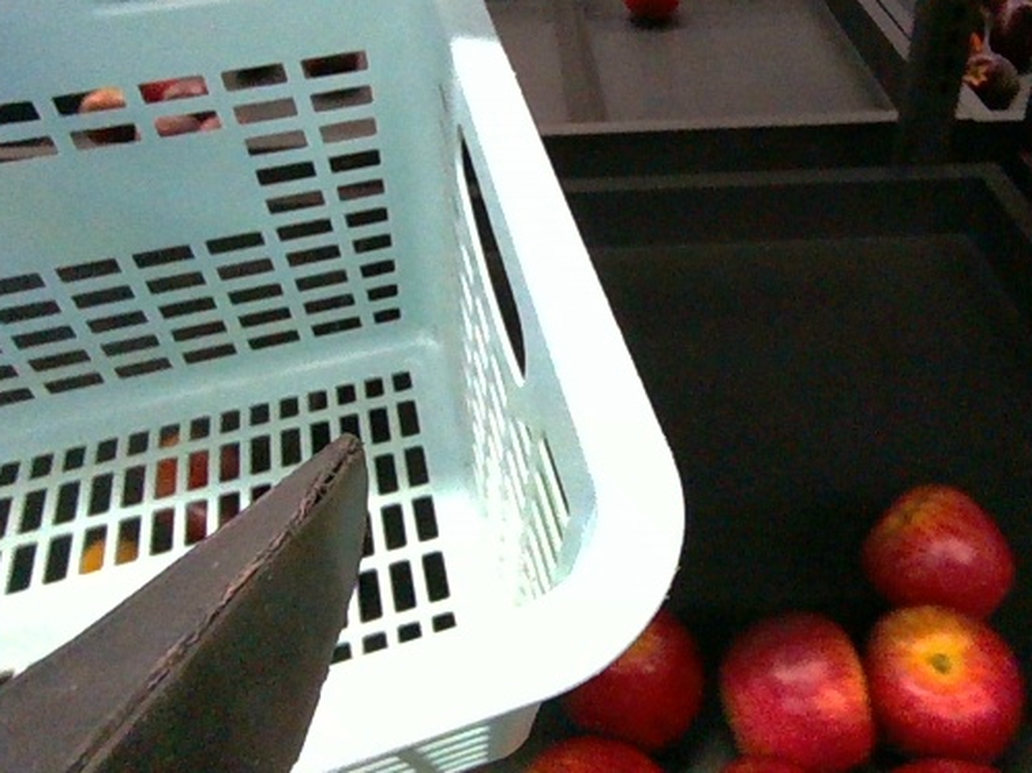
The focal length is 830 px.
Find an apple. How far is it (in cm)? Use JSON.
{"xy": [791, 670], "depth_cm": 39.7}
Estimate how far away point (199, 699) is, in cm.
6.7
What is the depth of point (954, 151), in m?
0.862
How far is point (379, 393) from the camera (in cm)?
41.6
